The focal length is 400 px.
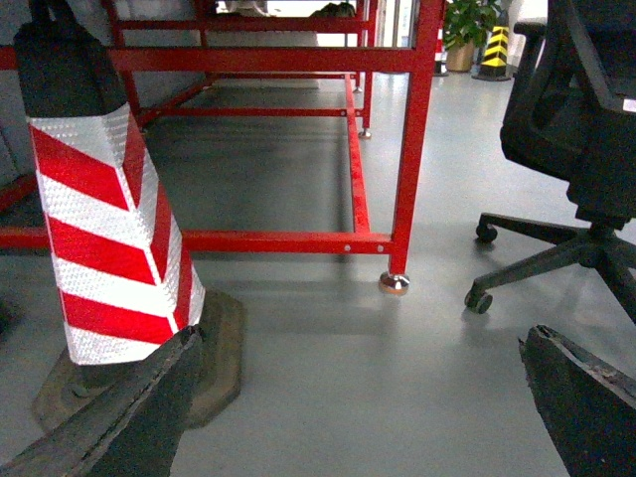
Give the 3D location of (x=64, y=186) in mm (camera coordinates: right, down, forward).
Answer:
(-371, -88, 559)

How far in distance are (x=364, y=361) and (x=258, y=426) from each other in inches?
9.89

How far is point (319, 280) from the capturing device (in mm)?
1062

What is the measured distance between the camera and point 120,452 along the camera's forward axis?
71mm

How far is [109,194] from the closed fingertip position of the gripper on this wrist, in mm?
581

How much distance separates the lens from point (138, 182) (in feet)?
2.004

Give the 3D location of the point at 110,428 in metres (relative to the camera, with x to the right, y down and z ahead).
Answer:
(-0.037, 0.031, 0.068)

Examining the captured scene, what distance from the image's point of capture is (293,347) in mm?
861

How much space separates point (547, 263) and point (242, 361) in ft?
2.359

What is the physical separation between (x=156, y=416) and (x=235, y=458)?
66.0 centimetres

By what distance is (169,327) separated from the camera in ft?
2.232

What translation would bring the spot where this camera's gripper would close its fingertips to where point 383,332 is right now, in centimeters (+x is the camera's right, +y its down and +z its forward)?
(12.2, 16.9, 80.2)

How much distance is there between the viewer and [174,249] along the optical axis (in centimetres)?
71.9

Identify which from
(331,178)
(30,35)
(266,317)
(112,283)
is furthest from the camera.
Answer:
(331,178)

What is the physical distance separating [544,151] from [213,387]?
0.781 m

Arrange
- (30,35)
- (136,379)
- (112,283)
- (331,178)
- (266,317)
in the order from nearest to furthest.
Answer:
(136,379), (30,35), (112,283), (266,317), (331,178)

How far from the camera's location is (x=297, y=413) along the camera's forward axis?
72.2 centimetres

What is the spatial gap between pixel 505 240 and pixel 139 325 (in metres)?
1.060

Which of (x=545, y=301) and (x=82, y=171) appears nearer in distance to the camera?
(x=82, y=171)

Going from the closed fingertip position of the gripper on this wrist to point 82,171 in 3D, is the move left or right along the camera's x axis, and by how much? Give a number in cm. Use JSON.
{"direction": "left", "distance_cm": 35.1}

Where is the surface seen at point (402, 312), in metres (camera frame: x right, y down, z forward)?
(0.187, 0.156, 0.958)

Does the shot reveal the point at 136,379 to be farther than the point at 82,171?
No

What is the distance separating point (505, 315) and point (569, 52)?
57.0cm

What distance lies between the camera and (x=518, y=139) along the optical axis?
0.819 meters

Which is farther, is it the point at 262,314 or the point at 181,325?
the point at 262,314

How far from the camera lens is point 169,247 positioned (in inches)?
27.51

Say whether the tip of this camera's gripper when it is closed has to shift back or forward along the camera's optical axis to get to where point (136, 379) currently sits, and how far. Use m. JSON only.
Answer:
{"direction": "back", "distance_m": 0.022}
